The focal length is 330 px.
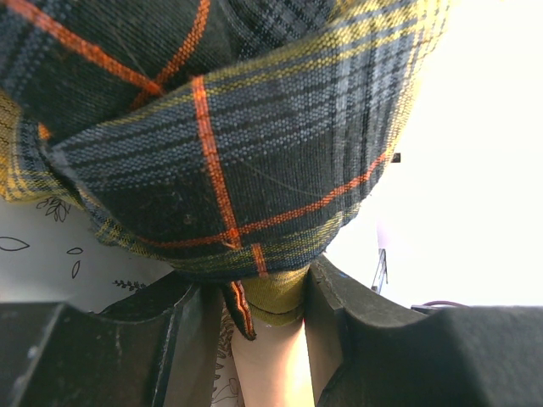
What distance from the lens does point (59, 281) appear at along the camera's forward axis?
0.10 m

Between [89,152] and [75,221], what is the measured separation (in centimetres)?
5.9

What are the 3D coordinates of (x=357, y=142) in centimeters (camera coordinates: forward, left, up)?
(6.0, -1.7, 1.2)

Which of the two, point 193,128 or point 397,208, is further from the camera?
point 397,208

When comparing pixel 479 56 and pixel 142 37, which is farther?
pixel 479 56

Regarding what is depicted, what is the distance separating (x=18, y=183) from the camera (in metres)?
0.07

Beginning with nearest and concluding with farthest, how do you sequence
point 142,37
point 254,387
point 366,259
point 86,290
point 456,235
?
point 142,37, point 86,290, point 254,387, point 366,259, point 456,235

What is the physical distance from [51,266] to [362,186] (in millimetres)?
87

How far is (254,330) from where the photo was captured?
11.6 centimetres

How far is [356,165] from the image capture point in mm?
63

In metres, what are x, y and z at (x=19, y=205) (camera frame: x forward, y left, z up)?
(0.087, 0.065, 0.000)

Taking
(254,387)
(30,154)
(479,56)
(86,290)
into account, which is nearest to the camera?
(30,154)

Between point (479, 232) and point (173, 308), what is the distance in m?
0.82

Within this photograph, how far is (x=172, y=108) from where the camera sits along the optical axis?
50 millimetres

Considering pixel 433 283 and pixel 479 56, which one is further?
pixel 433 283

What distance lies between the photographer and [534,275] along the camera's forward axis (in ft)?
2.31

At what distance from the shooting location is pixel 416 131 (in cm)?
72.6

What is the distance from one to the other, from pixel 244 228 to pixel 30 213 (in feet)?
0.21

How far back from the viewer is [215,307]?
7.5 cm

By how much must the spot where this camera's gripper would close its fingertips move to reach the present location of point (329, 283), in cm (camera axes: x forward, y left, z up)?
(-5.7, -1.9, -0.3)

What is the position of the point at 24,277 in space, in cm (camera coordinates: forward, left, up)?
(8.7, 6.4, -1.9)

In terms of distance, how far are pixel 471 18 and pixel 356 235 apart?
498 mm

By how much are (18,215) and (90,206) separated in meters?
0.03

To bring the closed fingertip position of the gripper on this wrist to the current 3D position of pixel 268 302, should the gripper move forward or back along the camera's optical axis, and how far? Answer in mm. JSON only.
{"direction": "back", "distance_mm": 48}

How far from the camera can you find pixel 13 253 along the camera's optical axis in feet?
0.28

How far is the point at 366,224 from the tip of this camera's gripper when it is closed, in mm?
523

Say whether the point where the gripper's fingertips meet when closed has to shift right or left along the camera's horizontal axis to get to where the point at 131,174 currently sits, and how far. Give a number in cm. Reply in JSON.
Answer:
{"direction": "left", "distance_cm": 2.0}
